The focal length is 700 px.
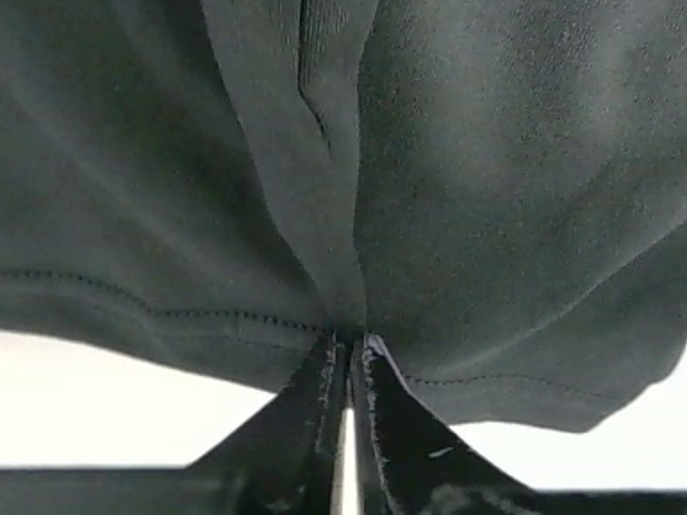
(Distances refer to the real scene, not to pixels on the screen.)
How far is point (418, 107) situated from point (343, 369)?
0.167ft

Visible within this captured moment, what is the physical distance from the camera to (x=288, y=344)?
15.4 cm

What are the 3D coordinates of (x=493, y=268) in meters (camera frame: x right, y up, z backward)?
(0.030, -0.002, -0.139)

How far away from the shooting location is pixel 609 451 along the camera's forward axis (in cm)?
21.7

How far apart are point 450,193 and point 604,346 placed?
57mm

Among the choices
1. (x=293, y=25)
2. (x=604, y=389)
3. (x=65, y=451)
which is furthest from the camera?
(x=65, y=451)

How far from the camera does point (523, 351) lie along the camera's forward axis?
157mm

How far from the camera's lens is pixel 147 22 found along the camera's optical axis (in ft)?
0.346

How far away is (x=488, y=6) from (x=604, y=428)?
0.147 metres

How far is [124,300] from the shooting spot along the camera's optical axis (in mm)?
147

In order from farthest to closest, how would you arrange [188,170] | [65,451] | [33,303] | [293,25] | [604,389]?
[65,451] > [604,389] > [33,303] > [188,170] > [293,25]

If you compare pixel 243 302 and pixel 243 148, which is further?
pixel 243 302

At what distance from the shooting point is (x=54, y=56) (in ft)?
0.352

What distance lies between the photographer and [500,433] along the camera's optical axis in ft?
0.688

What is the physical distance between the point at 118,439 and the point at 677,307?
16.8cm

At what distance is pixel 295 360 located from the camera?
158 millimetres

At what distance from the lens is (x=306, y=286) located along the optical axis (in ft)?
0.462

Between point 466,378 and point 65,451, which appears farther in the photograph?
point 65,451

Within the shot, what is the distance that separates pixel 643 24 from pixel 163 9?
72 millimetres

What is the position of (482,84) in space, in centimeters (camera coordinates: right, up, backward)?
(2.2, 2.8, -11.3)

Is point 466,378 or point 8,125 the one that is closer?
point 8,125

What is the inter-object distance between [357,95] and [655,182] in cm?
5.5

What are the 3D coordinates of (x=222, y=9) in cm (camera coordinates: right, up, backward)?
(-1.8, 3.6, -10.0)
